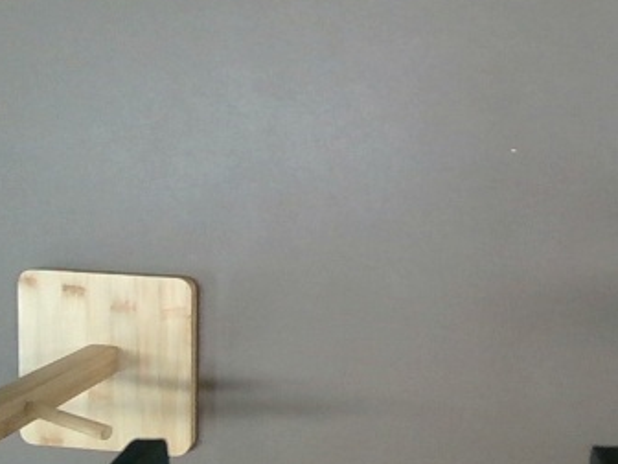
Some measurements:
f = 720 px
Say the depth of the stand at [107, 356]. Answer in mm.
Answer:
648
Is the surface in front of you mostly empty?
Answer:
Yes, most of the surface is bare.
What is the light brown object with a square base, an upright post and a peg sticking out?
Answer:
A wooden stand with a peg
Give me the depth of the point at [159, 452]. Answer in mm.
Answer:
154
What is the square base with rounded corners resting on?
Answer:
It is resting on a plain grey surface.
